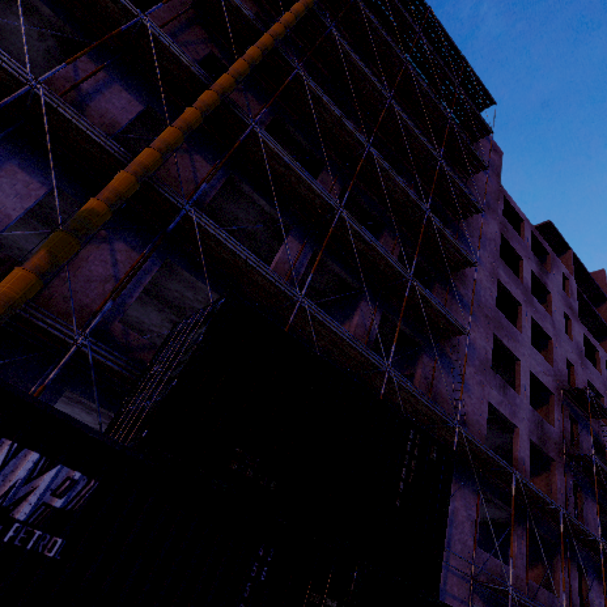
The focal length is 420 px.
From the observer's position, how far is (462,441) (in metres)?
16.6

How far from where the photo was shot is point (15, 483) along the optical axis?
472 cm

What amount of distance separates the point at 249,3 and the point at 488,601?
1013 inches

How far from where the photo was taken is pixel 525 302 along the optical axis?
26001 mm

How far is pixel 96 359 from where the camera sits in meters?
9.47

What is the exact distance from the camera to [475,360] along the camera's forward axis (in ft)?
67.4

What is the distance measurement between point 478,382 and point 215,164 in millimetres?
15625

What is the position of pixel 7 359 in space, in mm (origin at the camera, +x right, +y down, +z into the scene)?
(-6059, 1065, 9346)

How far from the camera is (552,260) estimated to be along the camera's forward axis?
31.3 m

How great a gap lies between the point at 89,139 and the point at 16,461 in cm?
788

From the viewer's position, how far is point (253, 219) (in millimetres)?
16314

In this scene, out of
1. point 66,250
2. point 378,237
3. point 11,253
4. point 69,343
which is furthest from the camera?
point 378,237

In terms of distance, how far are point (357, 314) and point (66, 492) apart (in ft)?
40.2

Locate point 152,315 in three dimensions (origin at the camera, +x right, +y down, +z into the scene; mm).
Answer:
(-5735, 359, 16781)

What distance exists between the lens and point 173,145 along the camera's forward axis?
988cm

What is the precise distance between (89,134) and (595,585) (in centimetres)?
3021

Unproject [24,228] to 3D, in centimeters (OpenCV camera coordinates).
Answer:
(-923, -261, 1457)

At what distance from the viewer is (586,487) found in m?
24.6

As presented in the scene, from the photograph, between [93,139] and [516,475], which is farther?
[516,475]

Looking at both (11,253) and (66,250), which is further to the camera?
(11,253)

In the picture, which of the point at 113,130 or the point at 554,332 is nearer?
the point at 113,130

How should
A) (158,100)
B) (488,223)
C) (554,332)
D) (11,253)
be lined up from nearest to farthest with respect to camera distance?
(158,100) → (11,253) → (488,223) → (554,332)

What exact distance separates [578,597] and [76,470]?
25722 mm
